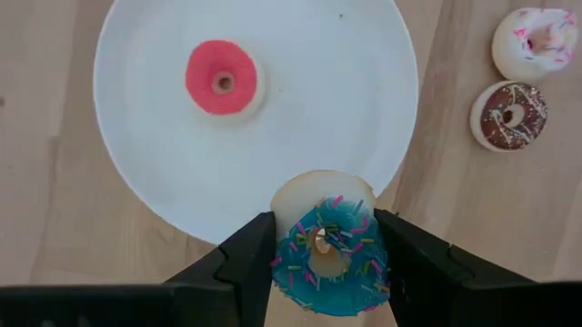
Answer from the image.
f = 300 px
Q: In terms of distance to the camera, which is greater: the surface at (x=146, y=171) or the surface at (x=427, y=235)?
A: the surface at (x=146, y=171)
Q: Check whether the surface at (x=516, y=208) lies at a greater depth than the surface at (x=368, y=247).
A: yes
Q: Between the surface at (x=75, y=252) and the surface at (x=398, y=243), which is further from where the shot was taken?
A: the surface at (x=75, y=252)
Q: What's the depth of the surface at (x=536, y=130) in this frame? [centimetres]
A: 19.7 cm
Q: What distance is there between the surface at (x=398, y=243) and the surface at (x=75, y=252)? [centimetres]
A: 21.6 cm
